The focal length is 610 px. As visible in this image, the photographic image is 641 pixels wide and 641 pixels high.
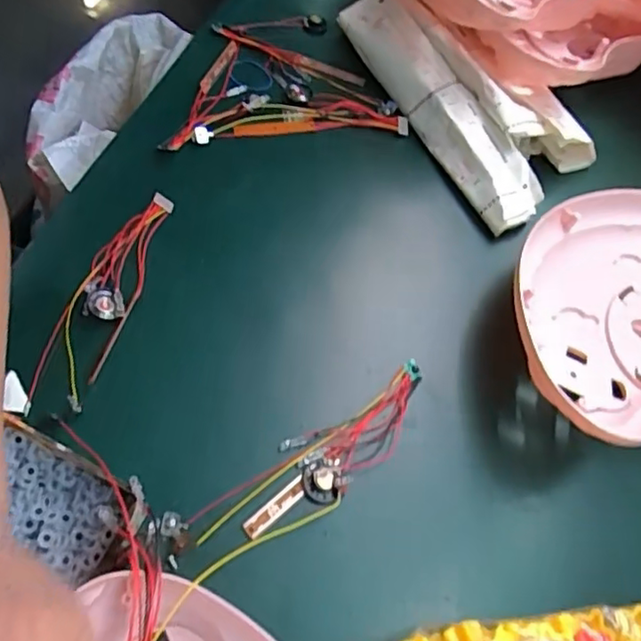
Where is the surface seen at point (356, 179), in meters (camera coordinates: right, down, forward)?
(0.033, -0.131, 0.560)

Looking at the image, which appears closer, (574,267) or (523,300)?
(523,300)

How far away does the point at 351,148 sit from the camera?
57.8cm

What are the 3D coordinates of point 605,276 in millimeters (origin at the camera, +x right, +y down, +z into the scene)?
(244, -40, 542)

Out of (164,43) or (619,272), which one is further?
(164,43)

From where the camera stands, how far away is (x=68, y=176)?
23.17 inches

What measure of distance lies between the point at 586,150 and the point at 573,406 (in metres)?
0.306

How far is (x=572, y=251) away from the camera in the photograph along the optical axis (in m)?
0.541

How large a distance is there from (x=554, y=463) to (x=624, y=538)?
0.351ft

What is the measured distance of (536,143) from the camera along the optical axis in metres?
0.602

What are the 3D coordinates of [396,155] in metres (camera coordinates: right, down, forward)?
(0.073, -0.160, 0.584)

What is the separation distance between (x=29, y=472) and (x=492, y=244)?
1.374 ft

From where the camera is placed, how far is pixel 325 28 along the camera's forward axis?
66.0 centimetres

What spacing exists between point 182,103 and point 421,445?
1.262 feet

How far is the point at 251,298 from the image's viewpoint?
496mm

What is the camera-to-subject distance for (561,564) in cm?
56.5

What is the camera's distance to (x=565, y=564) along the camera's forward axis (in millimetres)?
565

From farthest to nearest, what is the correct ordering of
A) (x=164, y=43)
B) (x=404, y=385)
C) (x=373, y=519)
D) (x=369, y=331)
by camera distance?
(x=164, y=43) → (x=373, y=519) → (x=369, y=331) → (x=404, y=385)

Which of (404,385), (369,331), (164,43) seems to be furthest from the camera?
(164,43)

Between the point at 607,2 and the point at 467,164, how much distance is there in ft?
0.806

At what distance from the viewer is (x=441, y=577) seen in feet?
1.914

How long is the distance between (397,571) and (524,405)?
195 mm

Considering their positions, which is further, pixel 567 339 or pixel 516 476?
pixel 516 476
